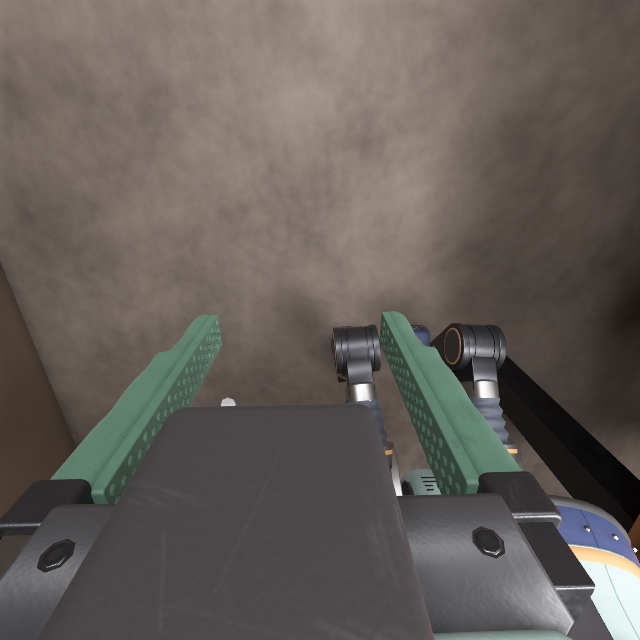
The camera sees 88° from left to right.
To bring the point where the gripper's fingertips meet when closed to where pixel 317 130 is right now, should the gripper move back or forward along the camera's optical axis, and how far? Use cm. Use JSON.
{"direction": "forward", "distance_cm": 76.7}

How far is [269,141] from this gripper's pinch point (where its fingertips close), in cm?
94.0

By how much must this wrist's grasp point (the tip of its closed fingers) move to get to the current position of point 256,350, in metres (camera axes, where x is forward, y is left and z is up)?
(1.053, 0.225, -0.109)

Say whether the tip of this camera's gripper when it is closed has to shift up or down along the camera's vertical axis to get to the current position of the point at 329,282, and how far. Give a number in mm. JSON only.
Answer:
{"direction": "up", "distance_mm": 132}

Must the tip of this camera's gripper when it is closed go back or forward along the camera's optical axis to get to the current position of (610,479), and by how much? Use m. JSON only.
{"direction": "forward", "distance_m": 0.581}

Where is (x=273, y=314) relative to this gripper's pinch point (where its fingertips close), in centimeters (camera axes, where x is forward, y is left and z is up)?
(99.5, 15.4, 2.4)

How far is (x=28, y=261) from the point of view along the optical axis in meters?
1.066

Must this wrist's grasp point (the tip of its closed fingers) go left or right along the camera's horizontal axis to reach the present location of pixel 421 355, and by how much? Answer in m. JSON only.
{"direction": "right", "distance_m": 0.048}

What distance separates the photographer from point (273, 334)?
1196mm

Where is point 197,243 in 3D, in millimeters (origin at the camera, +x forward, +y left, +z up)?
(1056, 392, 245)

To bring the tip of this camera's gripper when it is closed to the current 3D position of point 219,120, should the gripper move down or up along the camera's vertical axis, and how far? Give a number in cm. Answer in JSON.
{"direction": "up", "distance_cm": 56.0}

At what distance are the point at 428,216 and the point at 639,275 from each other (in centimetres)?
78.7

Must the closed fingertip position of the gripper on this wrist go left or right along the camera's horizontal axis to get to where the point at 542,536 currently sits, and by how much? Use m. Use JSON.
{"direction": "right", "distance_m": 0.053}

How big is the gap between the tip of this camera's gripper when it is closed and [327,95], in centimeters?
95.9

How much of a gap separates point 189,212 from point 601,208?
1294mm

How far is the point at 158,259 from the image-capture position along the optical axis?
42.27 inches

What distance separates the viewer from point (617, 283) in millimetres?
1149

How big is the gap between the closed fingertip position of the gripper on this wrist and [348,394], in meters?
0.594

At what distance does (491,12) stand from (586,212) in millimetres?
637

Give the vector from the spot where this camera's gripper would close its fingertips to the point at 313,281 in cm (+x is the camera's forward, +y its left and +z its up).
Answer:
(95.0, 1.2, 13.5)
